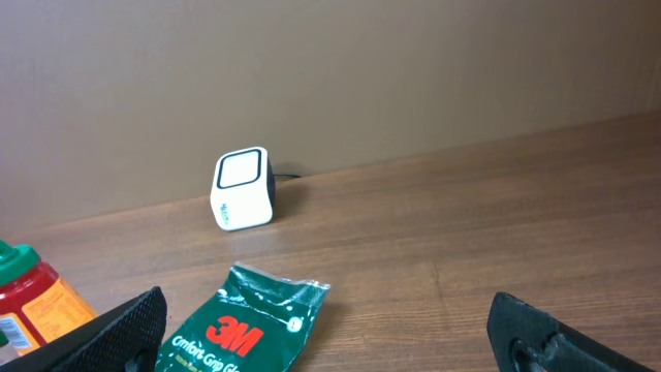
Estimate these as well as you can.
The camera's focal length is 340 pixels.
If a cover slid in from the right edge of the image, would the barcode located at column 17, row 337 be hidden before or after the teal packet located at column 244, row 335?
After.
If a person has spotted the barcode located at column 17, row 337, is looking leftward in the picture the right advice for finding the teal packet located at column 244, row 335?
No.
